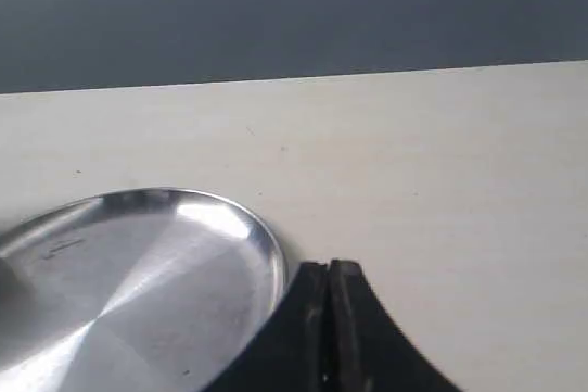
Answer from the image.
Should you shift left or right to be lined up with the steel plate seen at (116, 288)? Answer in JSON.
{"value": "left"}
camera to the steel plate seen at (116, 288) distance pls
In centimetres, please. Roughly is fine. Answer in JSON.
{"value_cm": 38}
